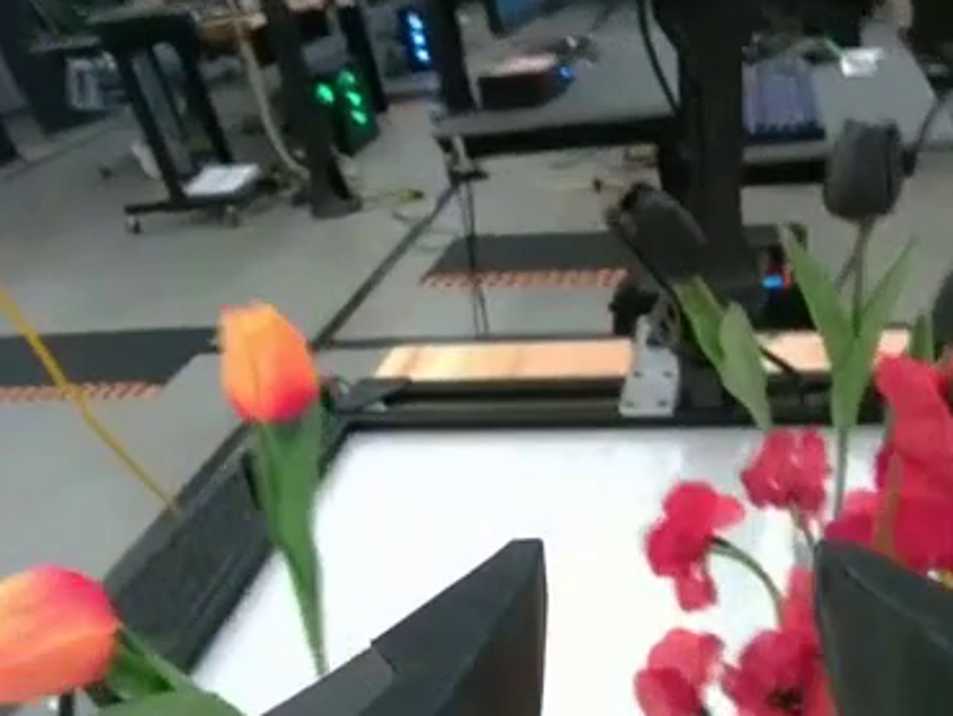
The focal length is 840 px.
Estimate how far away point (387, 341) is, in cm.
287.7
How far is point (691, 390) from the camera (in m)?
0.794
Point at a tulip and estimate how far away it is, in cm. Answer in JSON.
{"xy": [21, 645], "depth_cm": 22.4}
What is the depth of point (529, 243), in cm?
339.0
